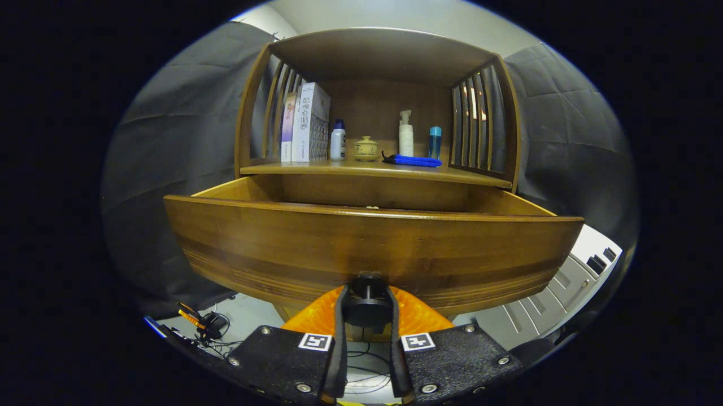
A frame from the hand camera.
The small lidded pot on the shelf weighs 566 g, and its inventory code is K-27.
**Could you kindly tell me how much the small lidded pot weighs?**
566 g

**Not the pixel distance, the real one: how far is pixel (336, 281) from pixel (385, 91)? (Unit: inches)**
26.4

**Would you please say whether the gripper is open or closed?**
The gripper is open, with its jaws apart on either side of the knob.

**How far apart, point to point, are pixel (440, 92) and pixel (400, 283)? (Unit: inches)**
27.8

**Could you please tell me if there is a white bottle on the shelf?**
Yes, there is.

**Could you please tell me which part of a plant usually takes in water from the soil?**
The roots usually take in water from the soil.

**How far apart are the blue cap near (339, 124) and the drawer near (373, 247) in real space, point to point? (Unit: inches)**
17.9

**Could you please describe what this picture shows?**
A gripper is in front of a wooden cabinet with an open drawer, and the shelf above holds boxes, bottles, a small lidded pot and a blue item.

